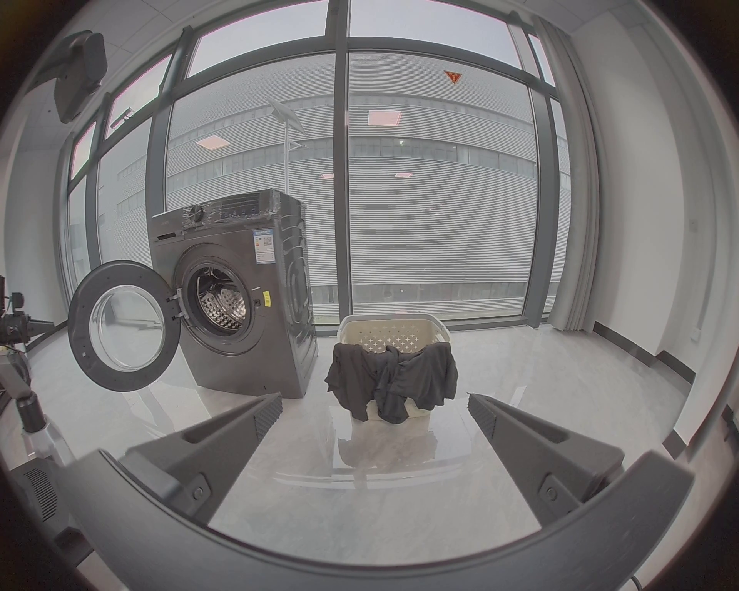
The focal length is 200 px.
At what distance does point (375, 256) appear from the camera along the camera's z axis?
125.0cm

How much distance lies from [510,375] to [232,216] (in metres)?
1.39

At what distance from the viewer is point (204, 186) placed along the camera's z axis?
3.398 feet

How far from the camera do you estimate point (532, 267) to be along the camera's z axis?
4.245 feet

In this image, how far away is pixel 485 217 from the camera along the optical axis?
118.9cm

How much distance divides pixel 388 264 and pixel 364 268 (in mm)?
153

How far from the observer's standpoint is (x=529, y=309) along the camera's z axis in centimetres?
135.0

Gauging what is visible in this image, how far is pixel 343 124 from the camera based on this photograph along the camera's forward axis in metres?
0.86

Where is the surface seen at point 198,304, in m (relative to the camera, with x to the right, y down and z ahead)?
(-0.726, 0.034, 0.683)

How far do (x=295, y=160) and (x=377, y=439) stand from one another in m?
1.49

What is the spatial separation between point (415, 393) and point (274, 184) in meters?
1.34

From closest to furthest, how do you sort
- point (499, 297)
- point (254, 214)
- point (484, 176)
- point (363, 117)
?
1. point (254, 214)
2. point (363, 117)
3. point (484, 176)
4. point (499, 297)

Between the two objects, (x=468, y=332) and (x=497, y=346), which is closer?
(x=497, y=346)

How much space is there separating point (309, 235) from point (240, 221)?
0.67 metres

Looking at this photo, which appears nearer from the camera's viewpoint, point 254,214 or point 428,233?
point 254,214

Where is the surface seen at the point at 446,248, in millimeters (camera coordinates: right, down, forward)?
(505, -314, 1252)

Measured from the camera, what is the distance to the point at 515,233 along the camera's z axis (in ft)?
4.03

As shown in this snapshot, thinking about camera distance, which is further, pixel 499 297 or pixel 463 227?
pixel 499 297

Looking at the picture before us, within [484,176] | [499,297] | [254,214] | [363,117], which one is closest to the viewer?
[254,214]

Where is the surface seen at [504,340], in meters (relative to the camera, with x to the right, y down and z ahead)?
(0.922, 0.305, 1.197)

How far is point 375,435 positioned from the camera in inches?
24.79

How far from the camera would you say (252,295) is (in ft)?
2.05

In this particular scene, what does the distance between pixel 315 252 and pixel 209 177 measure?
96.2 centimetres
